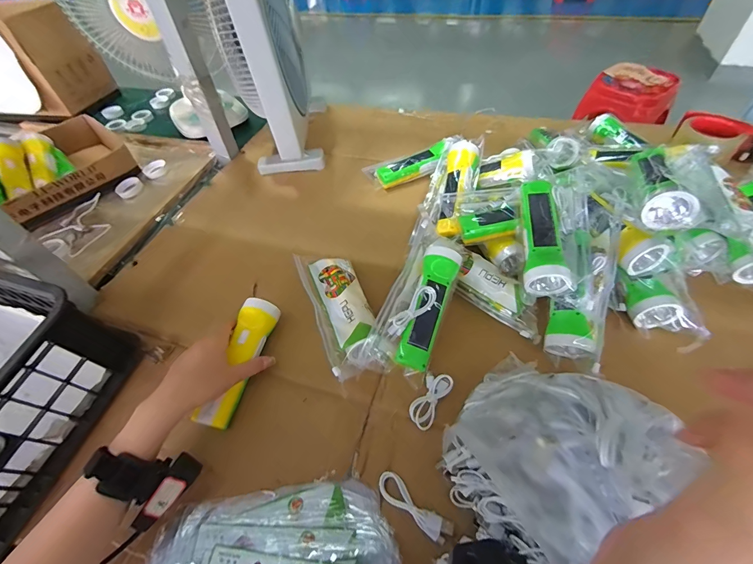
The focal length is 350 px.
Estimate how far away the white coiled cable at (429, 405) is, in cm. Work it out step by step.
Opposite edges: (446, 374), (417, 427)
Actual size ≈ 7.5 cm
Size in the image = √((446 − 417)² + (427 − 374)²) = 60 px
Depth = focal length × actual size ÷ size in the image = 350 × 7.5 ÷ 60 = 43.8 cm
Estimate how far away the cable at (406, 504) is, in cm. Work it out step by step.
Opposite edges: (380, 474), (451, 536)
Actual size ≈ 9.7 cm
Size in the image = √((451 − 380)² + (536 − 474)²) = 94 px
Depth = focal length × actual size ÷ size in the image = 350 × 9.7 ÷ 94 = 36.1 cm
